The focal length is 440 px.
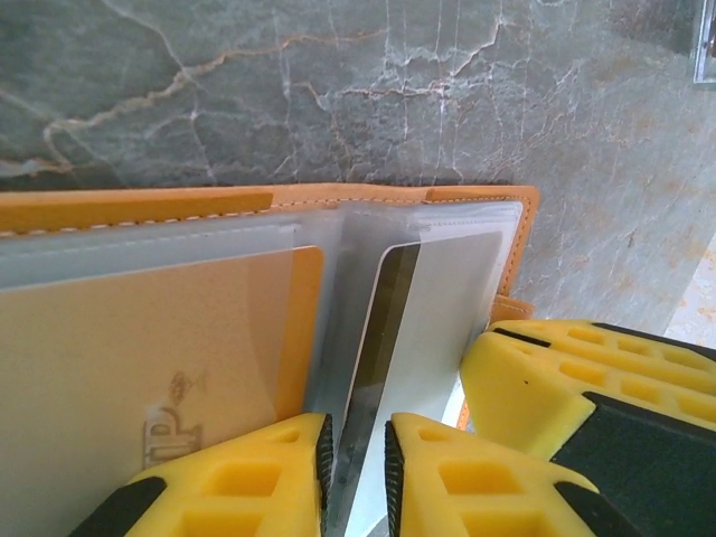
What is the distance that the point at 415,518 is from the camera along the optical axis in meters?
0.062

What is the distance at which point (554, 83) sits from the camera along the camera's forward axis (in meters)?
0.129

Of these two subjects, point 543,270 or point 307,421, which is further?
point 543,270

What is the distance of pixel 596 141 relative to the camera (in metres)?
0.168

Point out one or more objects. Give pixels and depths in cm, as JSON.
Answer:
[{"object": "silver credit card", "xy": [431, 324], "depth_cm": 10.8}]

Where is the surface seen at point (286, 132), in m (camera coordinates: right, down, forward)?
(-0.011, -0.023, 0.075)

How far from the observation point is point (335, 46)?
0.075 m

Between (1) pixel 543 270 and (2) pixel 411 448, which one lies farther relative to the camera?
(1) pixel 543 270

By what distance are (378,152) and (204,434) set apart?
0.063 metres

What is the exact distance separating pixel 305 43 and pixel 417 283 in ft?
0.169

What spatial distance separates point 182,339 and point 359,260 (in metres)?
0.035

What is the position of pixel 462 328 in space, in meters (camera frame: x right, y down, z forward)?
(0.031, 0.016, 0.123)

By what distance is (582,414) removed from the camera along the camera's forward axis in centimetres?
9.3

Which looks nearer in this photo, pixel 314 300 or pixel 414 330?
pixel 314 300

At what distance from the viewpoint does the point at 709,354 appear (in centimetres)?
12.4

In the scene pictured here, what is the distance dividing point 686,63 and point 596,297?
12.5 centimetres

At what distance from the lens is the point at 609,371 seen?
0.354 feet

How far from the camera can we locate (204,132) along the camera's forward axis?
2.58 inches
